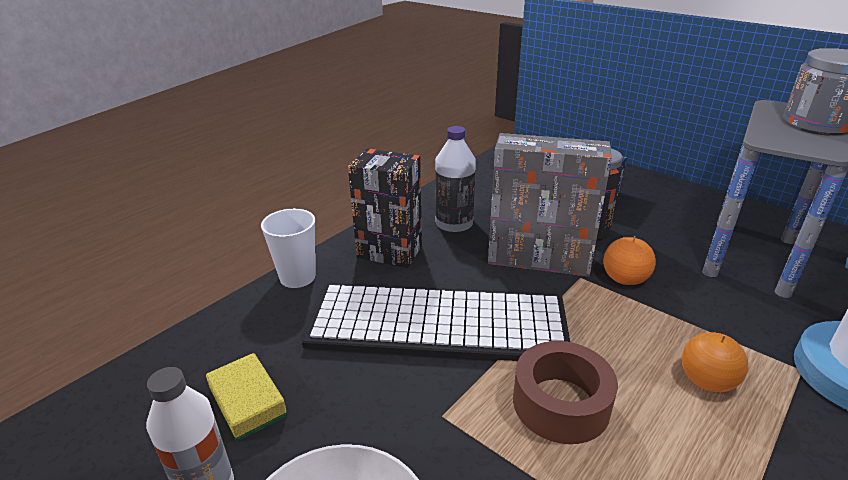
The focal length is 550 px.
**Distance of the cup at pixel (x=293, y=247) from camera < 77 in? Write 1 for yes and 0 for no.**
1

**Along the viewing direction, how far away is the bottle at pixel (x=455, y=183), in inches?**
37.2

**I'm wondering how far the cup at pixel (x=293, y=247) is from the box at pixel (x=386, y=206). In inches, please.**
6.0

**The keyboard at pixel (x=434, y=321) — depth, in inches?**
30.3

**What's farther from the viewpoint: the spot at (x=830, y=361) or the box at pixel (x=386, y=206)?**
box at pixel (x=386, y=206)

